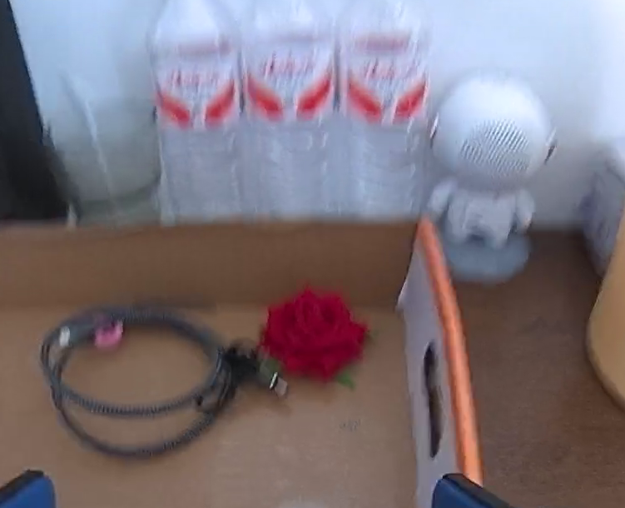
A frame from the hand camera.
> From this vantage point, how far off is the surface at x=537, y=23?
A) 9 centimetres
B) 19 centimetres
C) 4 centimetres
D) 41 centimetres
D
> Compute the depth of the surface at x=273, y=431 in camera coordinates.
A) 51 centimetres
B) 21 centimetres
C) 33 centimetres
C
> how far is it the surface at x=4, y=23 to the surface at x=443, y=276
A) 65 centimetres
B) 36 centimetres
B
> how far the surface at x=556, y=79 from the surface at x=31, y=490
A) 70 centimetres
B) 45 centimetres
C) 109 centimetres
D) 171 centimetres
B
